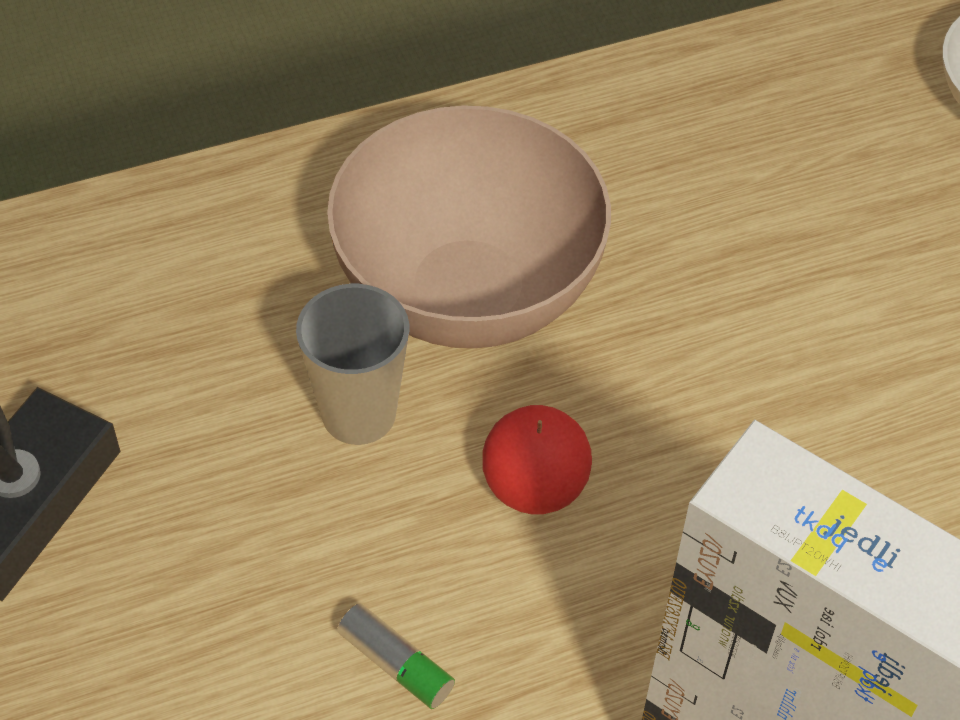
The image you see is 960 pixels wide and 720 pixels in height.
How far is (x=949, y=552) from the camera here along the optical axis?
0.699 metres

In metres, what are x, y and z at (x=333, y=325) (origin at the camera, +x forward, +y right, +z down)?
(1.035, -0.087, -0.021)

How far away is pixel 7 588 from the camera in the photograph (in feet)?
3.243

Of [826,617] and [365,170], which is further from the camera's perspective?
[365,170]

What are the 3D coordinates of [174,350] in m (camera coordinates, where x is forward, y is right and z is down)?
(1.097, -0.193, -0.006)

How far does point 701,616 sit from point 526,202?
43.6cm

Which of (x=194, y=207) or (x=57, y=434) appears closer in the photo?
(x=57, y=434)

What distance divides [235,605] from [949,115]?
612 mm

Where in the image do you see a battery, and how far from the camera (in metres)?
[396,656], 0.953 metres

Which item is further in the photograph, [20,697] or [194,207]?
[194,207]

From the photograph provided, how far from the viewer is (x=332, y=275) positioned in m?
1.135

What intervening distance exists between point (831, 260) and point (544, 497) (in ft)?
0.944

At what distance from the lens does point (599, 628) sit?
98.8 cm

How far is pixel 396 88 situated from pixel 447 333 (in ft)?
4.824

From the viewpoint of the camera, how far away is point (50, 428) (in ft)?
3.346

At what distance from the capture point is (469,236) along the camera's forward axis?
1149 mm

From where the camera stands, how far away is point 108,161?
7.753 ft

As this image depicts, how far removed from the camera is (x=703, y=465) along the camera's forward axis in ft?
3.456
